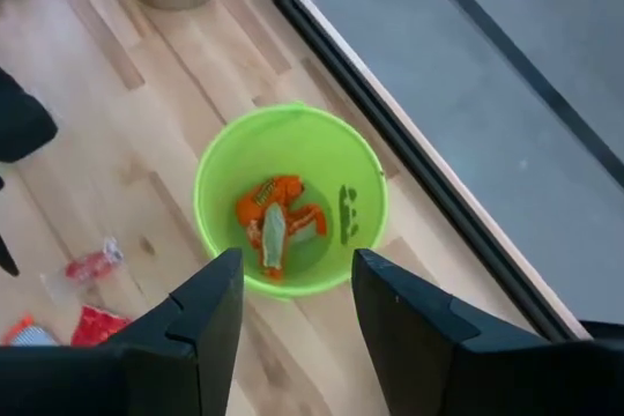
approach-axis distance from the jaw tips to the orange sweet near (273, 227): 230 mm.
approach-axis distance from the jaw tips to the green cup near (291, 198): 267 mm.
